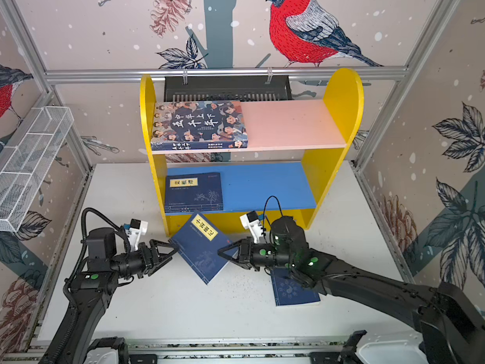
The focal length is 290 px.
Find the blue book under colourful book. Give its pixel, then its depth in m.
(189, 192), 0.928 m
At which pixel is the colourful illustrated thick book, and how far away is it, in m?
(178, 125), 0.723 m
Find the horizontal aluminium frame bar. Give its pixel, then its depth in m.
(365, 72), 0.925 m
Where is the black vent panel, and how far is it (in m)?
(196, 88), 0.955 m
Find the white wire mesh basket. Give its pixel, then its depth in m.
(2, 207), 0.706 m
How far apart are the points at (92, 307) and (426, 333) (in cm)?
55.3
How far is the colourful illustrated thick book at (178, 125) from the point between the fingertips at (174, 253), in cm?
33.9
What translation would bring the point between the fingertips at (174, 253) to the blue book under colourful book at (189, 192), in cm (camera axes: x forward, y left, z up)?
15.6, -2.9, 16.1
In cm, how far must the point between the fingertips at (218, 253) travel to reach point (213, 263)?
2.9
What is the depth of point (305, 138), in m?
0.723
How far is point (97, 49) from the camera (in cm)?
90.4
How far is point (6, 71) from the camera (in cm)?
80.4
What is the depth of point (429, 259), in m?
0.877
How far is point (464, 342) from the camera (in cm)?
41.8
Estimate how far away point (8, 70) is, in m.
0.809
